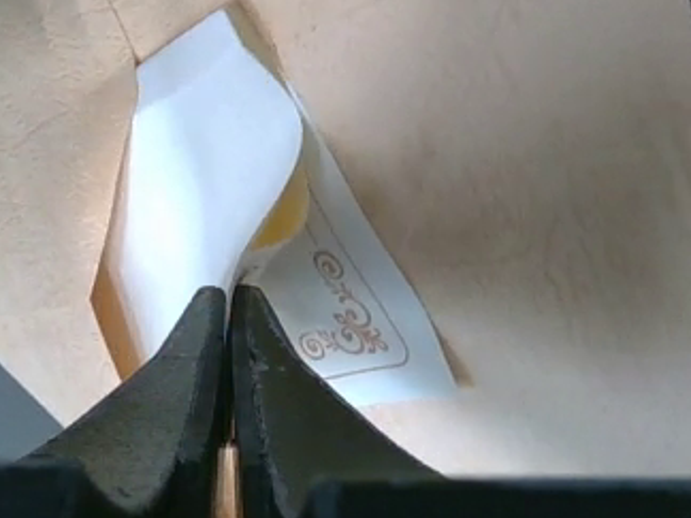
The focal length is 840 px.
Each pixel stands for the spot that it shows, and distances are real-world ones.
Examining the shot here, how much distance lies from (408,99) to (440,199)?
0.62 inches

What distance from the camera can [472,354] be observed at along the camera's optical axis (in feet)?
0.440

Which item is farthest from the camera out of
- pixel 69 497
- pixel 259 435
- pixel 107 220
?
pixel 107 220

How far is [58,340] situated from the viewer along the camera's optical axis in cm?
20.9

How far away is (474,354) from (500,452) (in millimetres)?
20

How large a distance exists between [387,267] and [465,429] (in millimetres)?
32

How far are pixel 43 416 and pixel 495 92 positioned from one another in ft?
0.610

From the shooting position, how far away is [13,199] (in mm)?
184

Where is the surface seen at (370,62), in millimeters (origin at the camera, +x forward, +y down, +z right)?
(114, -27, 3)

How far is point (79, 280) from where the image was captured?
0.615 ft

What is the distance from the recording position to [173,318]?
0.171 metres

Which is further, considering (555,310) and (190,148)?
(190,148)

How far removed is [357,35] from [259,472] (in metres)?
0.063

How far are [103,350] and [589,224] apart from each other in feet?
0.424

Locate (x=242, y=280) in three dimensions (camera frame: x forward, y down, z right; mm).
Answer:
(148, 4, -18)

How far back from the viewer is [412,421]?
0.493 ft

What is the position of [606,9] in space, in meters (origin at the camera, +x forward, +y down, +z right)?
(0.094, -0.028, 0.029)

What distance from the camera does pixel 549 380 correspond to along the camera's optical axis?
129mm

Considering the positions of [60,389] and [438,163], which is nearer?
[438,163]

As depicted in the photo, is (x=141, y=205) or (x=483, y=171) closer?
(x=483, y=171)

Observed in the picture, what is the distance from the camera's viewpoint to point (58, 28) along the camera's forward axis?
14.6cm

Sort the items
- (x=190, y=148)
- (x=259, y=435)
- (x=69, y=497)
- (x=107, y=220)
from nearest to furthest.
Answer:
(x=69, y=497) → (x=259, y=435) → (x=190, y=148) → (x=107, y=220)

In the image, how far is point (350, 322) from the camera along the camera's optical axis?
0.144 m
